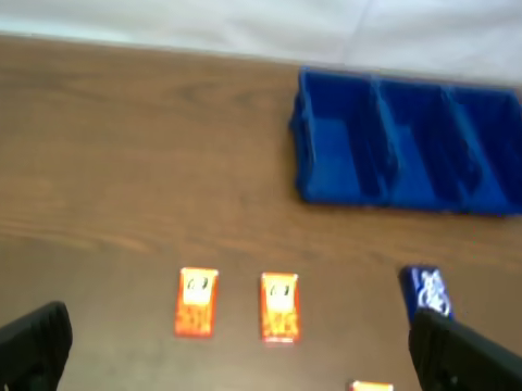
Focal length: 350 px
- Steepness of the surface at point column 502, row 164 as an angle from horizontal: 90°
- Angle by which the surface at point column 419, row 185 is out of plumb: 90°
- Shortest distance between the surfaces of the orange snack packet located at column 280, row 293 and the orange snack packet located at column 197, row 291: 45 millimetres
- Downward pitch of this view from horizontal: 56°
